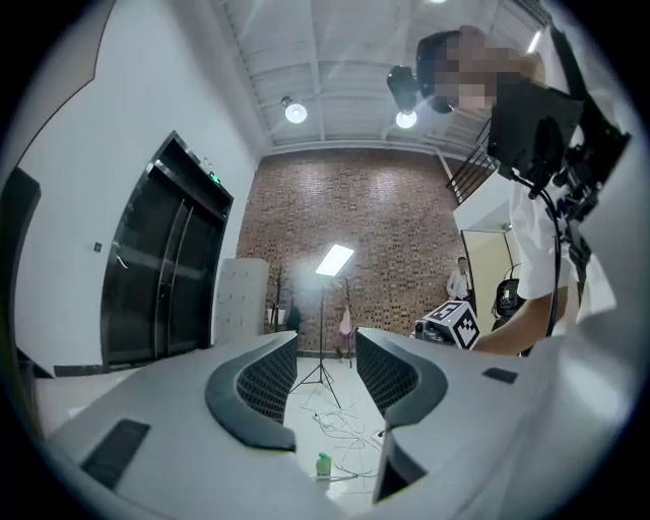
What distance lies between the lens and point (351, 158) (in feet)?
12.81

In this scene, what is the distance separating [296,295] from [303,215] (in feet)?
5.84

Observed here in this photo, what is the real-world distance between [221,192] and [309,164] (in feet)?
8.06

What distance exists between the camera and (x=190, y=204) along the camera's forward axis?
2120 mm

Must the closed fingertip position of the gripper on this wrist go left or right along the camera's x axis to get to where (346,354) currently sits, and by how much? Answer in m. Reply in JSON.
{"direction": "right", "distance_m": 0.369}

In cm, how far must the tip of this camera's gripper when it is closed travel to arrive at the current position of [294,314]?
271.3

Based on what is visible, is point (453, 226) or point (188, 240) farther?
point (453, 226)

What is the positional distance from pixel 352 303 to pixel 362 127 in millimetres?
4866

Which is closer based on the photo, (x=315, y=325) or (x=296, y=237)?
(x=315, y=325)

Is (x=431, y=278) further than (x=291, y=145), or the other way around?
(x=291, y=145)

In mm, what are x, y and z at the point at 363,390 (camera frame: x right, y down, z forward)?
(433, 1584, 1443)

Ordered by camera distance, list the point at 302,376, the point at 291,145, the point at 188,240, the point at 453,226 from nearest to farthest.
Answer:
the point at 302,376 → the point at 188,240 → the point at 453,226 → the point at 291,145

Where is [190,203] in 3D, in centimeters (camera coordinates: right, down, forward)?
(-240.0, -93.4, 210.9)

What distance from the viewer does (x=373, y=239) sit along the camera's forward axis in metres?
3.18

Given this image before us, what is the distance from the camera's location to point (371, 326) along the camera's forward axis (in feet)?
8.84

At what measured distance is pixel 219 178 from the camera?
2647mm

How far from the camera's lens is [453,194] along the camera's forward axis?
339.2 cm

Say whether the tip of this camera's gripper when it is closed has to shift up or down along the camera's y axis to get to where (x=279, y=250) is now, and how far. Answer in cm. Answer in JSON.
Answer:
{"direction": "up", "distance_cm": 18.6}

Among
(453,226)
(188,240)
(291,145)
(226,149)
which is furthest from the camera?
(291,145)

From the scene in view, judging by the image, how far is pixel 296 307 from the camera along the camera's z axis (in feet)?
8.63

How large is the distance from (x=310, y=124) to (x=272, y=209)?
291.6cm

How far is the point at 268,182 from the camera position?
12.685 ft

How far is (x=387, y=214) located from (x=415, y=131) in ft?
10.28

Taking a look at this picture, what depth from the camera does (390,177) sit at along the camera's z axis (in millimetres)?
3630

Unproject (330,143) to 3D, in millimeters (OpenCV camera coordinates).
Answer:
(127, -3395, 4010)

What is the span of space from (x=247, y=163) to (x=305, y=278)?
11.613 ft

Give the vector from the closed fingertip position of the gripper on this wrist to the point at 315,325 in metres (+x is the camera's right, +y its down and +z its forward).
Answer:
(-0.217, 1.266, 2.660)
